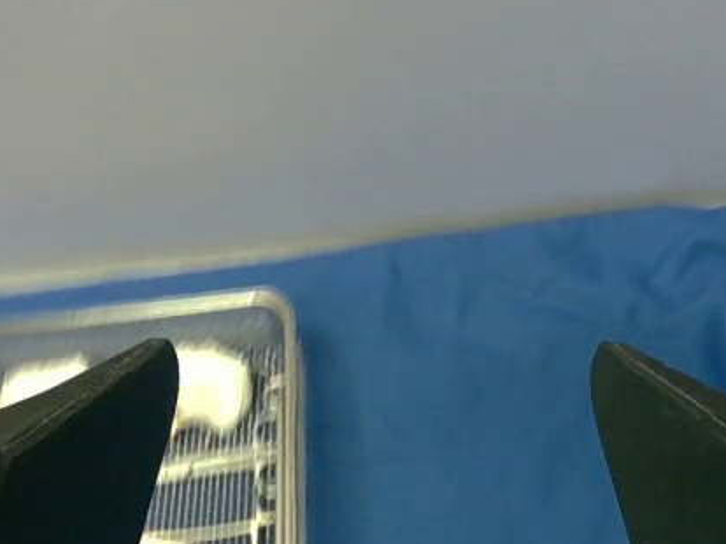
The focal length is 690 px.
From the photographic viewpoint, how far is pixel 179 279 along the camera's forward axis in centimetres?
55.2

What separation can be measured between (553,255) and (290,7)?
26.5 centimetres

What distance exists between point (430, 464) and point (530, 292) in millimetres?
148

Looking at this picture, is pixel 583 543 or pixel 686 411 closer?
pixel 686 411

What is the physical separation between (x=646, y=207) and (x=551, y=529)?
0.265 m

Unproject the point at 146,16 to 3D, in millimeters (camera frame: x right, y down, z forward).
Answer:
(-127, -149, 403)

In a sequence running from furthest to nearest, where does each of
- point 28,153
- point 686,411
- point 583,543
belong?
point 28,153 > point 583,543 > point 686,411

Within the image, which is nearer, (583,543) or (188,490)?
(583,543)

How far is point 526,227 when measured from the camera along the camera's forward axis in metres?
0.540

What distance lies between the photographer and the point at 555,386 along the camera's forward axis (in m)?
0.466

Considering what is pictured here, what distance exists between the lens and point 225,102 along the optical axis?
0.462 metres

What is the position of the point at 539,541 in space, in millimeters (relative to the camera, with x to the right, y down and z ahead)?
(106, 162, 413)

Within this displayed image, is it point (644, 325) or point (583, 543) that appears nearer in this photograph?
point (583, 543)

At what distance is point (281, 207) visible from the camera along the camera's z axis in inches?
21.84

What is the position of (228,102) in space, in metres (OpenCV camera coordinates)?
(-0.090, -0.113, 0.462)

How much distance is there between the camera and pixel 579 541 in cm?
40.9

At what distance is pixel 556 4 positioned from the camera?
0.400 meters

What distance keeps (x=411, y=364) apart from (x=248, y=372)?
0.373 ft

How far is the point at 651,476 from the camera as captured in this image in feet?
0.369

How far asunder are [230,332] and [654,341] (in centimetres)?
29.9

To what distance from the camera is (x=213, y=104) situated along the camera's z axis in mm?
462

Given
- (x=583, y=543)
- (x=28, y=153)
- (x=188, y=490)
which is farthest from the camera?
(x=28, y=153)

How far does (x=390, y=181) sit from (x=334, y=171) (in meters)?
0.045
